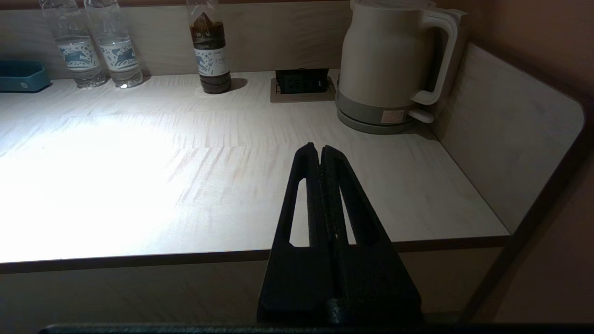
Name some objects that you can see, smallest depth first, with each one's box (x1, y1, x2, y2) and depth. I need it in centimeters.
beige electric kettle: [336, 0, 465, 134], 42.3 cm
bottle with brown liquid: [187, 0, 231, 94], 56.0 cm
clear plastic water bottle: [39, 0, 106, 88], 59.1 cm
clear plastic water bottle: [84, 0, 143, 88], 59.5 cm
black pop-up power socket: [276, 68, 329, 94], 63.6 cm
blue tray: [0, 60, 50, 92], 66.3 cm

